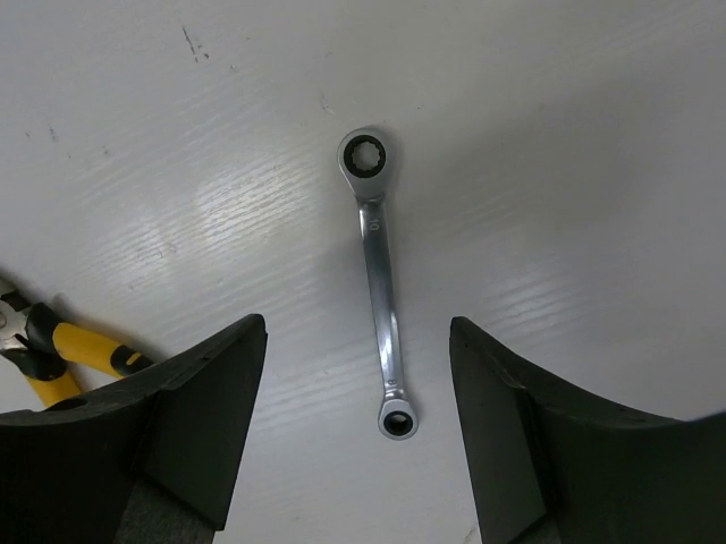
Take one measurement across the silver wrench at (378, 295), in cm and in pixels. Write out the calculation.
Real size: about 13.6 cm
Edges: (364, 128), (390, 438)
Size in pixels = sqrt((390 - 364)^2 + (438 - 128)^2) = 311 px
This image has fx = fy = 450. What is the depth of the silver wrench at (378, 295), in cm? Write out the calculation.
Distance = focal length * real size / size in pixels = 450 * 13.6 / 311 = 19.7 cm
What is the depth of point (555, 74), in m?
0.166
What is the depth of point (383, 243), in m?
0.181
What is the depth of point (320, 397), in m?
0.209
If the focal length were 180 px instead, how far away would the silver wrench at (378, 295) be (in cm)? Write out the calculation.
Distance = focal length * real size / size in pixels = 180 * 13.6 / 311 = 7.9 cm
